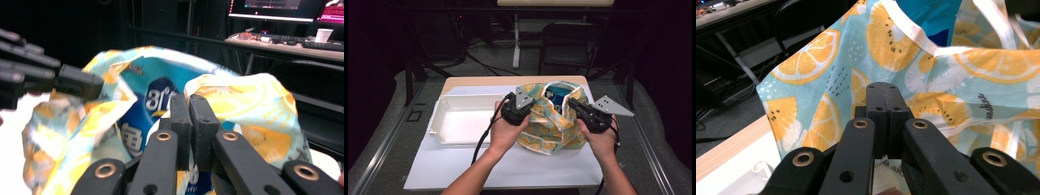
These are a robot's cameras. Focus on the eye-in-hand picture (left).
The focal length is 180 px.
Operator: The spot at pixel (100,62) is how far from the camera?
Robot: 21.3 centimeters
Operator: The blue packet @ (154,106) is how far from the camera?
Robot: 22.0 centimeters
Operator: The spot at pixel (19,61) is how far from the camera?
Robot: 16.3 centimeters
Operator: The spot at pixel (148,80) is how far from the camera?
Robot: 21.6 centimeters
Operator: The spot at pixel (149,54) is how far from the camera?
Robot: 19.5 centimeters
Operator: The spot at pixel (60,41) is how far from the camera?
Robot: 125.8 centimeters
